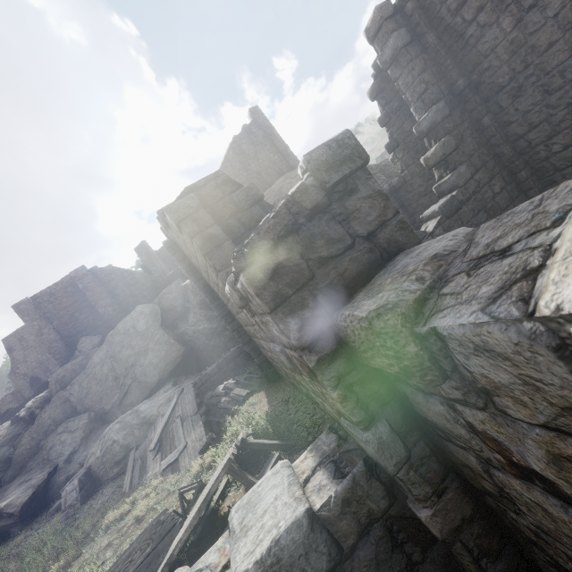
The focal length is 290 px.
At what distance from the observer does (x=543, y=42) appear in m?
6.92

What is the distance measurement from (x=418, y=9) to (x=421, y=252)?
1081 centimetres

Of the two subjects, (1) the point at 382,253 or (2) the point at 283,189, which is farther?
(2) the point at 283,189

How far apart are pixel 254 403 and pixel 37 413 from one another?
20.0 metres

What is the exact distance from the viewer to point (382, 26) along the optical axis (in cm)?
851

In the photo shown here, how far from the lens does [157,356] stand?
19.6m

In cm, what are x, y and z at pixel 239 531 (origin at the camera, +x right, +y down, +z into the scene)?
(-37, 196, 228)

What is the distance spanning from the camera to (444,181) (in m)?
8.62

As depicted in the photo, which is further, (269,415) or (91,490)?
(91,490)

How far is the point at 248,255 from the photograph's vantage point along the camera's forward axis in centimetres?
187

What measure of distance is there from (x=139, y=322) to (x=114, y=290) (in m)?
6.80

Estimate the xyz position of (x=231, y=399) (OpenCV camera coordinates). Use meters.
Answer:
(-2.12, 4.48, 11.23)

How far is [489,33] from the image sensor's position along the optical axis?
7574 millimetres

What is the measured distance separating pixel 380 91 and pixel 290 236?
1190 cm

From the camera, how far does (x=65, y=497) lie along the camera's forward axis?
1198cm

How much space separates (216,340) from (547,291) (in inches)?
760

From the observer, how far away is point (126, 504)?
27.7 ft

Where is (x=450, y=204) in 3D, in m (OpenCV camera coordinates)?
(4.70, -2.33, 8.16)

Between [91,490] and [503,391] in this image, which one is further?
[91,490]

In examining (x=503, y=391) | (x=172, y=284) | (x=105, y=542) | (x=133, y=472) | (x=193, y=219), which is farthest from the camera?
(x=172, y=284)

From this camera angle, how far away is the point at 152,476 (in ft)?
31.0

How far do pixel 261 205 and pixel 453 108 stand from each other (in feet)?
22.5

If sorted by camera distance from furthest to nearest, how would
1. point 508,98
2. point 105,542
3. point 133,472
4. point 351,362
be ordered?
point 133,472, point 508,98, point 105,542, point 351,362
